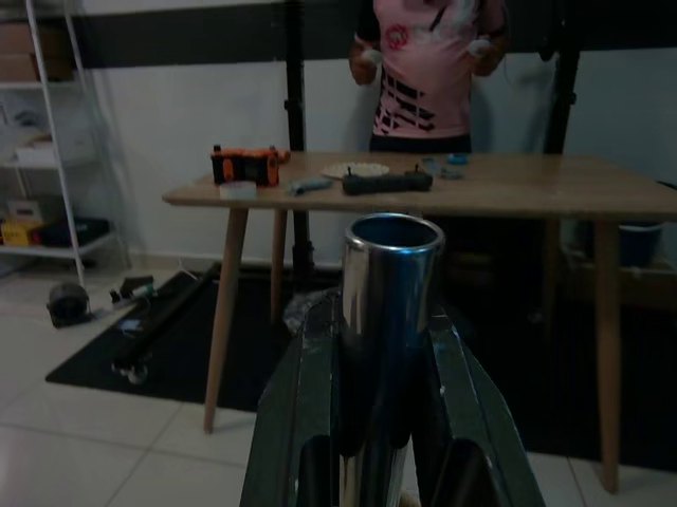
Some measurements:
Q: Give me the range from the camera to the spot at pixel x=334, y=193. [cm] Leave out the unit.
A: 92.1
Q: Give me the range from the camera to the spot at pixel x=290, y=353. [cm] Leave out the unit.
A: 7.8
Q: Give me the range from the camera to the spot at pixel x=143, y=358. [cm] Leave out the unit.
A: 136.0
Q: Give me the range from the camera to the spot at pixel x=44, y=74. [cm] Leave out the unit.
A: 166.6
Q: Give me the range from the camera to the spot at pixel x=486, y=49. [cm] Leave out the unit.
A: 116.6
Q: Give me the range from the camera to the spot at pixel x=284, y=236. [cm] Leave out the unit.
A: 147.4
